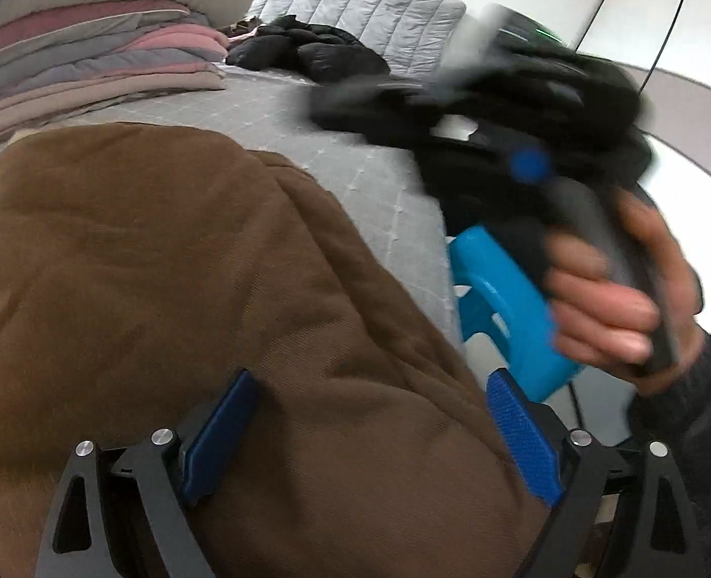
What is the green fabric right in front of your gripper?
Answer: The fabric there is brown, not green.
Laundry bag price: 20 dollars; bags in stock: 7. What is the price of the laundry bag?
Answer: 20 dollars.
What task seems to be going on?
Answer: Handling or folding clothing or fabric.
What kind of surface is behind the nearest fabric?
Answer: A grey quilted surface, like a mattress.
how far is it the black puffy jacket at (312, 52) to the grey mattress at (352, 159)
[millimetres] Just the number.
Answer: 740
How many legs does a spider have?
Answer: Eight.
